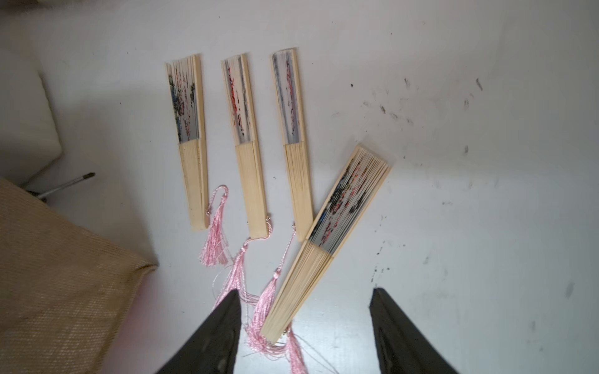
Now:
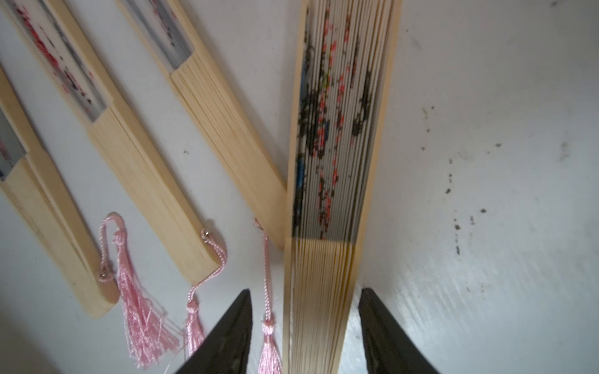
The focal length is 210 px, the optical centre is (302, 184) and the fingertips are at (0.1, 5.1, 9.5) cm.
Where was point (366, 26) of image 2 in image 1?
[371, 176]
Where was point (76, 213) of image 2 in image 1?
[206, 176]
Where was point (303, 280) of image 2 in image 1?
[303, 261]
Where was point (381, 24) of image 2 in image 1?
[376, 178]
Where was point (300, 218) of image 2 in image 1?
[314, 233]
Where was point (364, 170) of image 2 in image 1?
[348, 228]
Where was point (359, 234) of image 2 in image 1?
[335, 252]
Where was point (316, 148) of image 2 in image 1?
[333, 209]
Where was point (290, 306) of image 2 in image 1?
[290, 270]
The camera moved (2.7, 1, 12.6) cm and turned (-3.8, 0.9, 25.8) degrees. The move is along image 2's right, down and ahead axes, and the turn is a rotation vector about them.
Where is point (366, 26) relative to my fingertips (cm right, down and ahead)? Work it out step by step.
Match in image 1: (371, 176)
Lens distortion: small, but non-square pixels can throw off triangulation
Depth by eye ≈ 8.6 cm
Right of the camera ≈ 2.6 cm
Down from the camera ≈ -6.0 cm
From the fingertips = (right, down, depth) - fingertips = (2.6, -6.0, 8.6) - (0.1, 5.1, 9.5) = (2.5, -11.1, -0.9) cm
Would closing now pinch that exact spot? no
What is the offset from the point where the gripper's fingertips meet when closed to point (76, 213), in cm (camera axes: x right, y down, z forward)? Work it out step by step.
Match in image 1: (206, 176)
Lens distortion: small
Corrected for the turn = (206, 176) rotated by (3.8, -0.9, -25.8) degrees = (205, 206)
Shift in x = 205 - 76 = 129 px
Pixels from centre = 205 - 302 = -97 px
Depth = (focal length * move right - pixels from centre * move ahead) / shift = (210 * 2.7 - (-97) * 12.6) / 129 = (567 - (-1222.2)) / 129 = 1789.2 / 129 = 13.9 cm
Right of the camera = (x - centre x) * depth / focal length = (76 - 302) * 13.9 / 210 = -15.0 cm
Down from the camera = (y - centre y) * depth / focal length = (213 - 184) * 13.9 / 210 = 1.9 cm
From the fingertips = (right, down, depth) - fingertips = (-15.0, 1.9, 13.9) - (0.1, 5.1, 9.5) = (-15.1, -3.2, 4.4) cm
Would closing now pinch that exact spot? no
